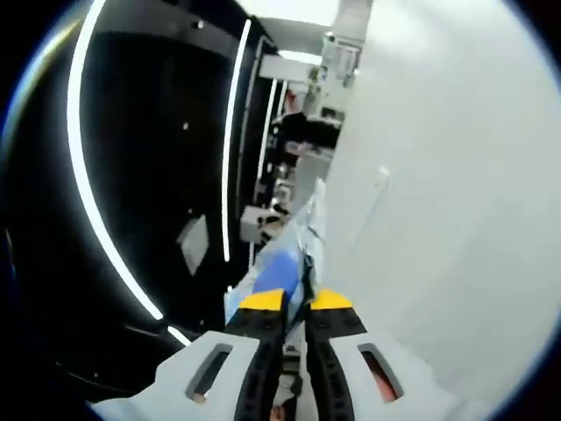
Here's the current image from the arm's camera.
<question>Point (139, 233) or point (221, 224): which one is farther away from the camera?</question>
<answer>point (221, 224)</answer>
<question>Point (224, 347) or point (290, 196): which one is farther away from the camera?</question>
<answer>point (290, 196)</answer>
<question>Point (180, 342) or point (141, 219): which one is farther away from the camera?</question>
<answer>point (180, 342)</answer>
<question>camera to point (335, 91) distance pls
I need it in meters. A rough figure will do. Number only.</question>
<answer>2.5</answer>
